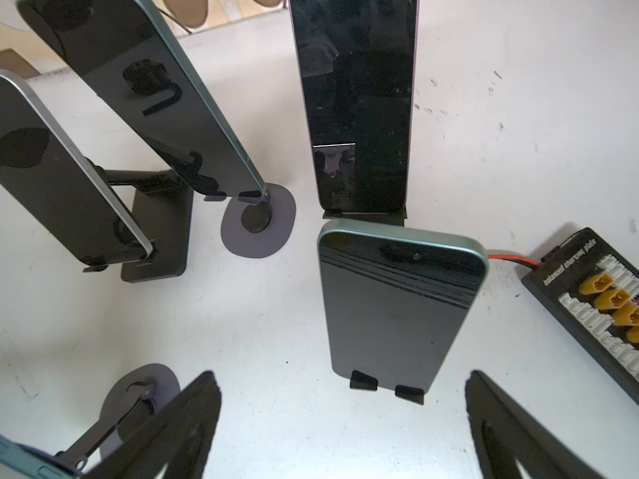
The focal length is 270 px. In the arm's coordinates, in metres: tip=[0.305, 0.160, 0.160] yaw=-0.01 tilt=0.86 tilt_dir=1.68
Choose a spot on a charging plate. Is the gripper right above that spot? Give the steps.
Charging plate: at (629, 332)
Going straight down, the gripper lands at: (360, 366)
Error right in the image: about 0.200 m
Error up in the image: about 0.018 m
Image right, in the arm's axes = (cos(yaw), sin(yaw)) = (cos(-0.01), sin(-0.01)) = (1.000, -0.010)
Image up, in the arm's axes = (-sin(yaw), cos(yaw)) = (0.010, 1.000)
Move = error right * image right + error up * image up = 0.200 * (1.000, -0.010) + 0.018 * (0.010, 1.000) = (0.200, 0.016) m
Goal = tip + move = (0.305, 0.160) + (0.200, 0.016) = (0.505, 0.176) m
Distance to move = sqrt(0.200^2 + 0.016^2) = 0.201 m
Lined up (within 0.02 m)? 0.201 >= 0.02, so no
